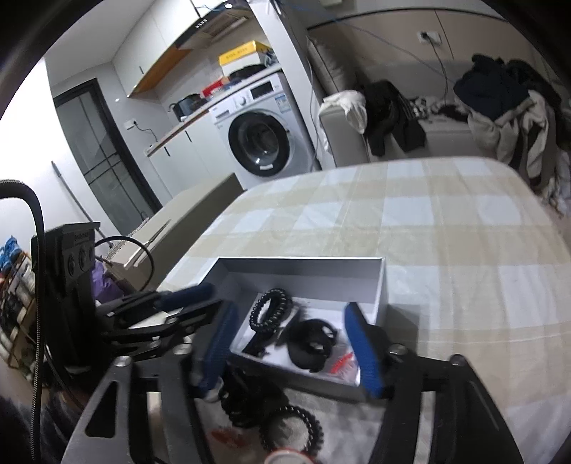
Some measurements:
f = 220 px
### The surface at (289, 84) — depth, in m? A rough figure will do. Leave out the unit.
1.03

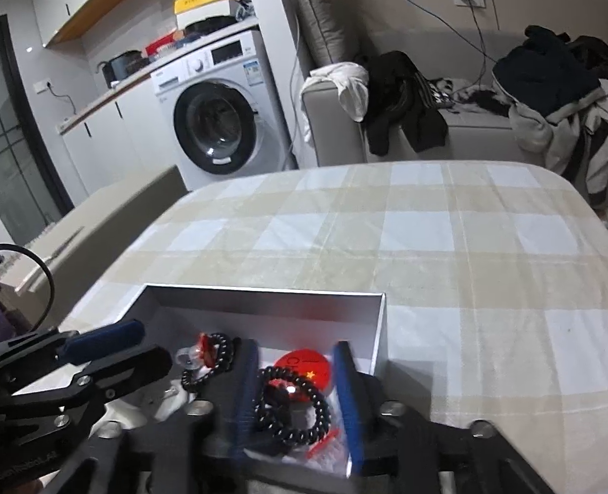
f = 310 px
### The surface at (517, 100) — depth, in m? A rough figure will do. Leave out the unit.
0.82

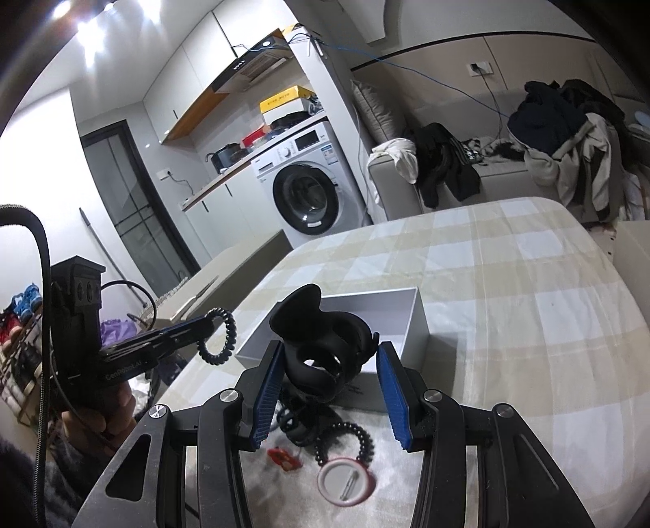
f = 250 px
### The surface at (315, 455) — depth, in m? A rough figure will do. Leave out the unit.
0.19

